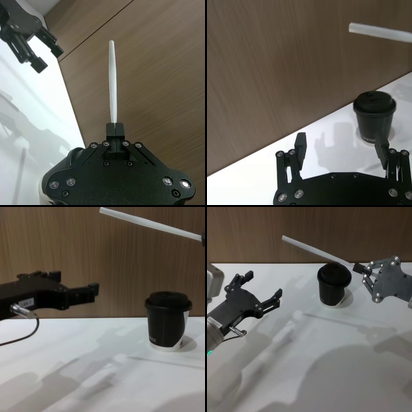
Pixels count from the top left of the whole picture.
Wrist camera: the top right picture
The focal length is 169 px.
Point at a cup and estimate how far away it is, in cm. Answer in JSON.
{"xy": [374, 118], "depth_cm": 31.4}
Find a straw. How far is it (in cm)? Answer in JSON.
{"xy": [399, 36], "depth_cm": 17.1}
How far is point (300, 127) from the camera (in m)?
0.47
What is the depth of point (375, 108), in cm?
31.2
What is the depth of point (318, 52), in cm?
42.7
